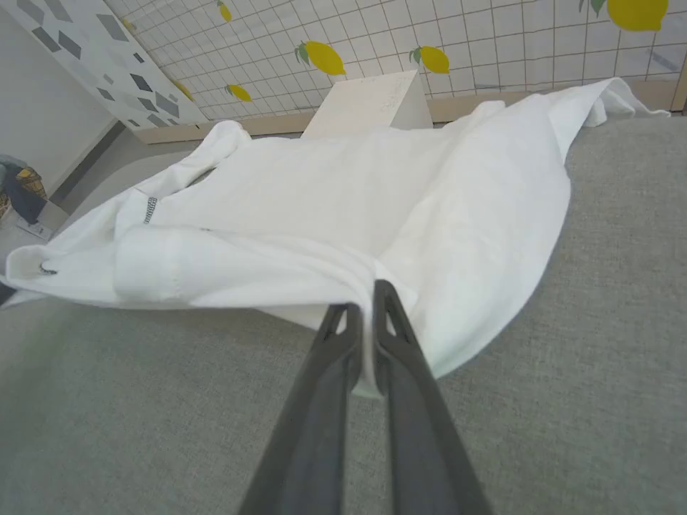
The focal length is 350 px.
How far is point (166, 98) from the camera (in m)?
1.210
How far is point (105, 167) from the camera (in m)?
1.661
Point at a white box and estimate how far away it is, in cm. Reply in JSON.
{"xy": [371, 104], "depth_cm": 76.0}
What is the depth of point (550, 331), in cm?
16.0
